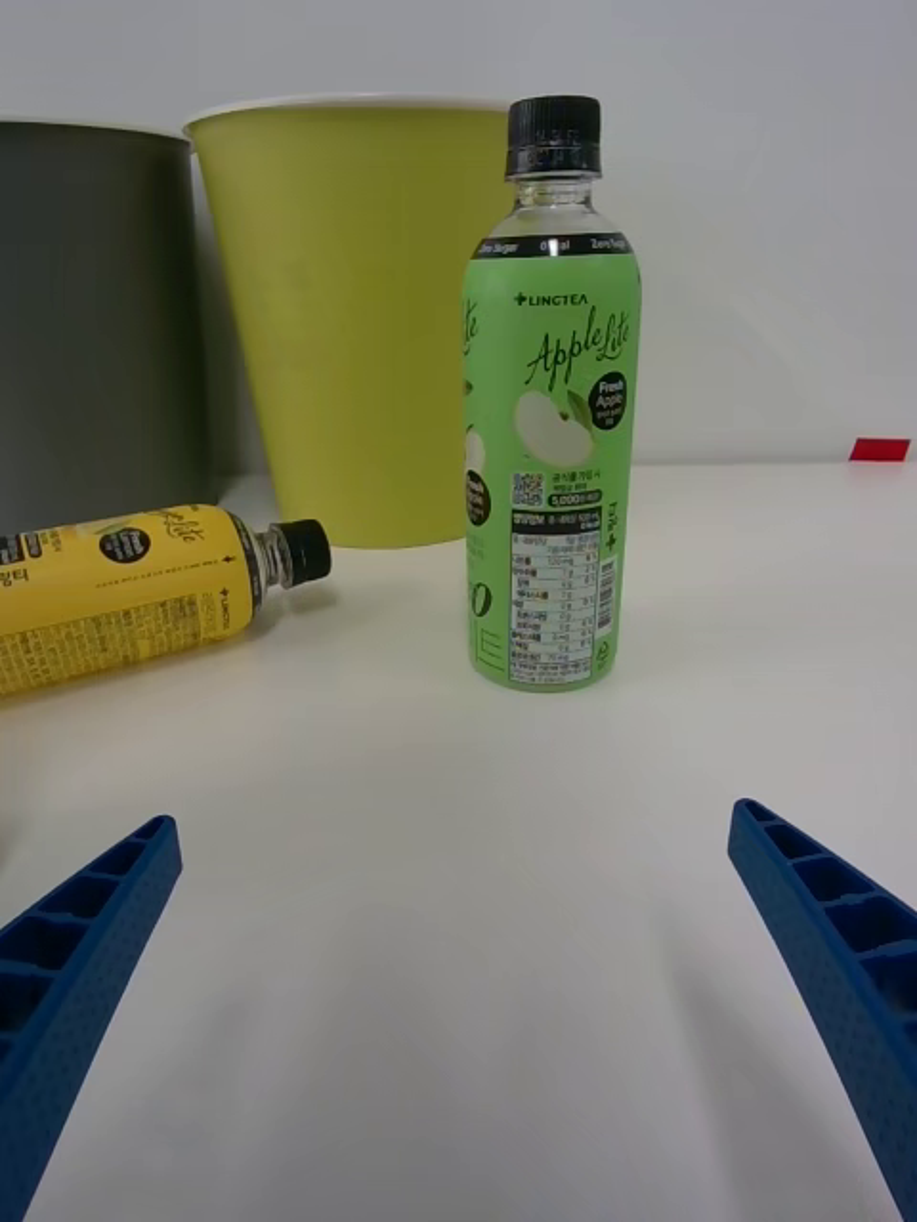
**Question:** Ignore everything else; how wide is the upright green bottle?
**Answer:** about 2.3 inches

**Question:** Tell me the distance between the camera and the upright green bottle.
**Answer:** about 10.0 inches

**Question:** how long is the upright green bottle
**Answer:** about 8.0 inches

